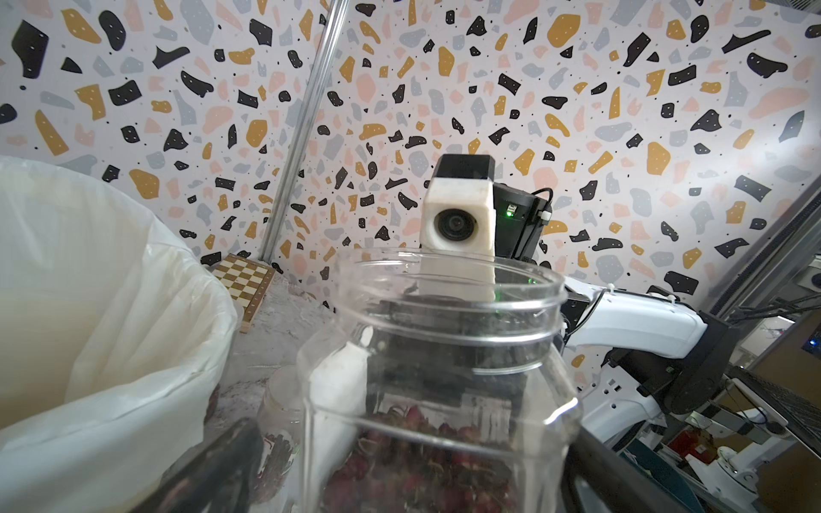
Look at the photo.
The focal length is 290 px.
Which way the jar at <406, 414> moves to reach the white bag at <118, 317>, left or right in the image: left.
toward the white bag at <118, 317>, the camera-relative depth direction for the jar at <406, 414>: farther
